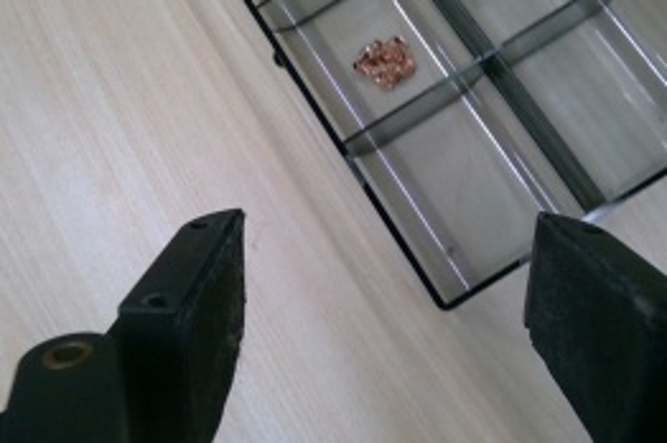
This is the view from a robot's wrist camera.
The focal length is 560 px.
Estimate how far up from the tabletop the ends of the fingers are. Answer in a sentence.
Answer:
I'd estimate 3.5 in.
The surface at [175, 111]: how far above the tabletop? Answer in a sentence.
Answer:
It's 0.0 in up.
